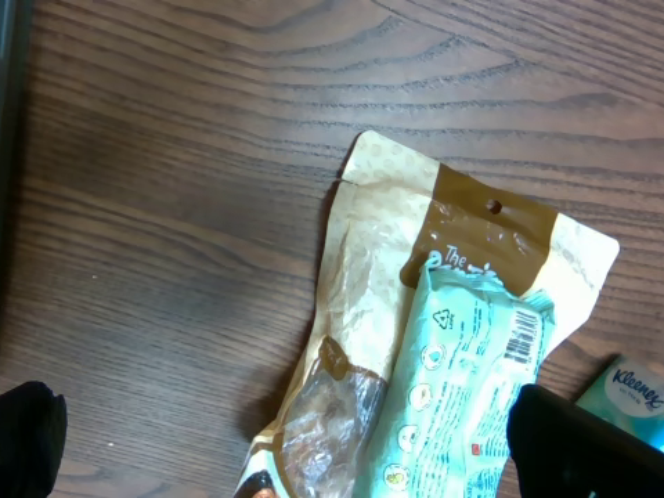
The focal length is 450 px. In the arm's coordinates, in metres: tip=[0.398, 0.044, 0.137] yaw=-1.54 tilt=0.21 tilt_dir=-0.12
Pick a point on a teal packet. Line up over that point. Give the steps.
Teal packet: at (477, 329)
Spot straight below the gripper: (261, 246)
Gap right in the picture ≈ 0.098 m
Gap up in the picture ≈ -0.029 m
Picture right, in the arm's axes = (cos(yaw), sin(yaw)) = (cos(-1.54), sin(-1.54)) = (0.031, -1.000)
Picture up, in the arm's axes = (-sin(yaw), cos(yaw)) = (1.000, 0.031)
Move = gap right × picture right + gap up × picture up = 0.098 × (0.031, -1.000) + (-0.029) × (1.000, 0.031) = (-0.026, -0.099) m
Goal = tip + move = (0.398, 0.044) + (-0.026, -0.099) = (0.372, -0.055) m
Length of the move = √((-0.026)² + (-0.099)²) = 0.102 m
Lined up to begin with (within 0.02 m)? 0.102 ≥ 0.02, so no
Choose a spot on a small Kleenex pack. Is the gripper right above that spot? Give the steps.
Small Kleenex pack: at (631, 399)
Spot straight below the gripper: (261, 246)
Gap right in the picture ≈ 0.193 m
Gap up in the picture ≈ -0.075 m
Picture right, in the arm's axes = (cos(yaw), sin(yaw)) = (cos(-1.54), sin(-1.54)) = (0.031, -1.000)
Picture up, in the arm's axes = (-sin(yaw), cos(yaw)) = (1.000, 0.031)
Move = gap right × picture right + gap up × picture up = 0.193 × (0.031, -1.000) + (-0.075) × (1.000, 0.031) = (-0.069, -0.195) m
Goal = tip + move = (0.398, 0.044) + (-0.069, -0.195) = (0.329, -0.151) m
Length of the move = √((-0.069)² + (-0.195)²) = 0.207 m
Lined up (within 0.02 m)? 0.207 ≥ 0.02, so no
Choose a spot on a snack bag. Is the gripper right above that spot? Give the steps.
Snack bag: at (415, 213)
Spot straight below the gripper: (261, 246)
Gap right in the picture ≈ 0.073 m
Gap up in the picture ≈ 0.021 m
Picture right, in the arm's axes = (cos(yaw), sin(yaw)) = (cos(-1.54), sin(-1.54)) = (0.031, -1.000)
Picture up, in the arm's axes = (-sin(yaw), cos(yaw)) = (1.000, 0.031)
Move = gap right × picture right + gap up × picture up = 0.073 × (0.031, -1.000) + 0.021 × (1.000, 0.031) = (0.023, -0.072) m
Goal = tip + move = (0.398, 0.044) + (0.023, -0.072) = (0.421, -0.028) m
Length of the move = √(0.023² + (-0.072)²) = 0.076 m
Lined up (within 0.02 m)? 0.076 ≥ 0.02, so no
